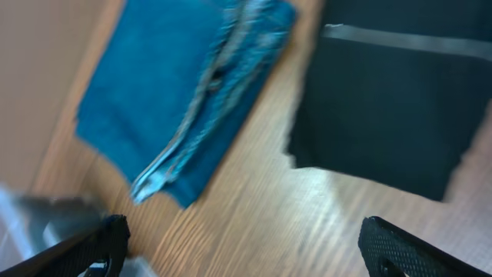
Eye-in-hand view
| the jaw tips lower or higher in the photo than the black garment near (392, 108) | Lower |
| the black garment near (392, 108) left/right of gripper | Right |
